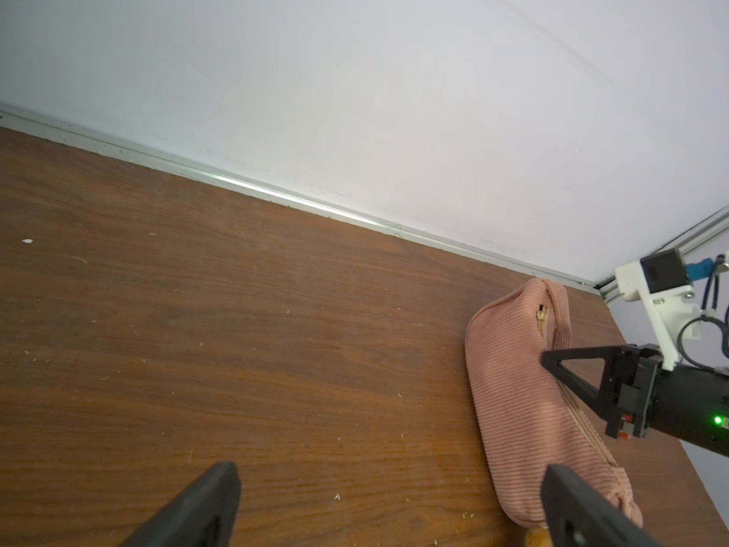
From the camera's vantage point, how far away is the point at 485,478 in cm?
32.2

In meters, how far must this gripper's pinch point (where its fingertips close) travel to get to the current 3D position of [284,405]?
0.236

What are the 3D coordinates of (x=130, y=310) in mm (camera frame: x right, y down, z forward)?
(-222, 35, 312)

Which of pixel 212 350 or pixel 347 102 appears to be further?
pixel 347 102

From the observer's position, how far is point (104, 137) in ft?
1.411

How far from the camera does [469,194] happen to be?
0.487 meters

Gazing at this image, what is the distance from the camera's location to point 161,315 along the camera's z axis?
317 millimetres

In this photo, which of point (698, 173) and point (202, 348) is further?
point (698, 173)

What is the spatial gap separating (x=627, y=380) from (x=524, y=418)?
0.339 ft

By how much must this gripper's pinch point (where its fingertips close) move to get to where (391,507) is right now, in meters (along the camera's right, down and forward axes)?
(0.018, 0.151, 0.184)

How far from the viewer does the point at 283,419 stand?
293 millimetres

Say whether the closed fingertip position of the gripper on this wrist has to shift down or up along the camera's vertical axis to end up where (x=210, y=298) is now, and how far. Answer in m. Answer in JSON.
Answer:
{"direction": "up", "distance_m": 0.030}

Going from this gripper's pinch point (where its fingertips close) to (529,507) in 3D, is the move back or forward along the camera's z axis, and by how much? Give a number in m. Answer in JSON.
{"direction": "back", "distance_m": 0.018}

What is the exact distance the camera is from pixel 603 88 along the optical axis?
37.5 cm

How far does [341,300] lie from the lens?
0.401 meters

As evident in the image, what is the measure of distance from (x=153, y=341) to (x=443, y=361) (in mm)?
319

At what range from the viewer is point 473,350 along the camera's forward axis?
0.391 metres

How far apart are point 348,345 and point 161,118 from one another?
0.357 meters

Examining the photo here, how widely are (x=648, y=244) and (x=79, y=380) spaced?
89.8cm

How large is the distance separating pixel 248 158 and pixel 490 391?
0.435m

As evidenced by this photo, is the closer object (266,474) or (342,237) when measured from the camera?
(266,474)

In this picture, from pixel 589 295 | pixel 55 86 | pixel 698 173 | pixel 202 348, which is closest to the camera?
pixel 202 348

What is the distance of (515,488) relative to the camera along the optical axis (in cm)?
29.4

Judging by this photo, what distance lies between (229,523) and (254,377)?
0.763 ft

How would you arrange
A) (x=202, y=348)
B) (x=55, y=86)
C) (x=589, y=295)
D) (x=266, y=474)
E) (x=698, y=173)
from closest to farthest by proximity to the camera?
(x=266, y=474) → (x=202, y=348) → (x=55, y=86) → (x=698, y=173) → (x=589, y=295)

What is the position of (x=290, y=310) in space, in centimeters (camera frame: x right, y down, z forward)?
(-8.5, 4.3, 36.9)

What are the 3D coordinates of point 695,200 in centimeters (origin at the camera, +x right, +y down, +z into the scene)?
(59.1, -12.3, 50.5)
